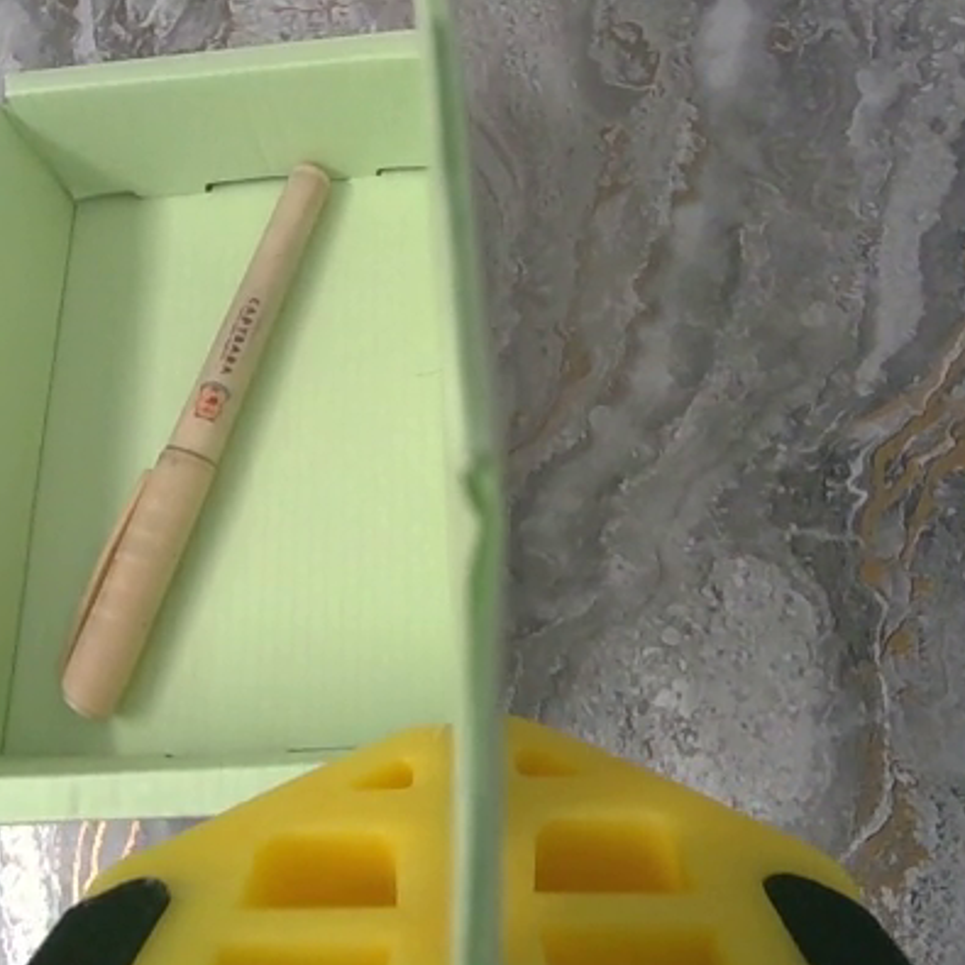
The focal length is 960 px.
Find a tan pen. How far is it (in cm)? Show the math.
Location: (142, 555)
Edge pixels: (75, 712), (304, 164)
Size in the image = sqrt((304 - 75)^2 + (712 - 164)^2) = 594 px
Actual size: about 13.7 cm
Distance from the camera = focal length * actual size / size in the image = 960 * 13.7 / 594 = 22.1 cm
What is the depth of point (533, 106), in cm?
24.9
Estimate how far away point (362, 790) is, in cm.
7.7
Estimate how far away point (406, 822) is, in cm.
7.2
